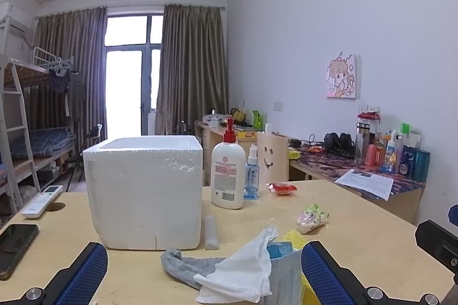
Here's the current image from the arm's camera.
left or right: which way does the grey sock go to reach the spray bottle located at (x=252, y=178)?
right
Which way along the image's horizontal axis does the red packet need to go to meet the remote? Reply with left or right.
left
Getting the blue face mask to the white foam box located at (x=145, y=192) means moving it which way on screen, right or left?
left
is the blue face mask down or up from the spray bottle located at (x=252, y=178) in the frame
down
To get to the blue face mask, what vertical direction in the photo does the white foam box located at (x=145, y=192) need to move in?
down
